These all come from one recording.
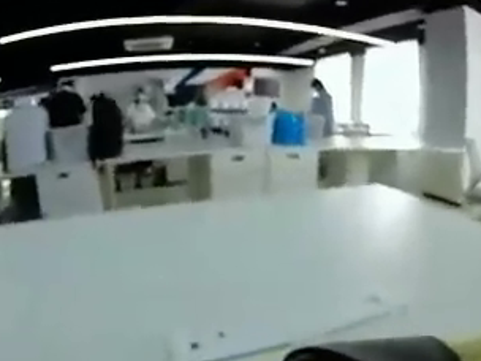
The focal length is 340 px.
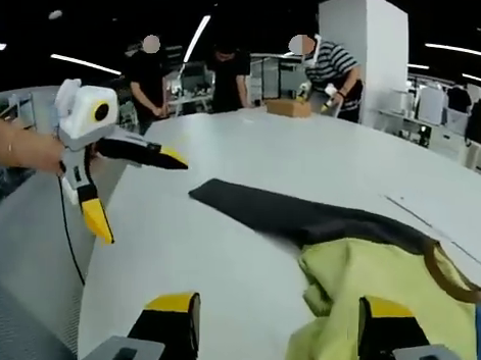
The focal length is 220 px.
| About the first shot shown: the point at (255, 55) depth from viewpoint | 20 ft |
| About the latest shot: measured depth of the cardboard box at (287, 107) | 4 ft |
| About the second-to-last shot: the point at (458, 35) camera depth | 10 ft |
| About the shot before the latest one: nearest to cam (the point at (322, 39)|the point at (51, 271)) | The point at (51, 271) |
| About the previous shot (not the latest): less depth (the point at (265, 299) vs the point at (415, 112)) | The point at (265, 299) |
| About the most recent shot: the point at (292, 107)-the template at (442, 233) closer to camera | The template at (442, 233) |
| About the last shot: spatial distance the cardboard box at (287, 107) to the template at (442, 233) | 4 ft |
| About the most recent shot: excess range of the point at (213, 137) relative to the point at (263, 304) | 2 ft |
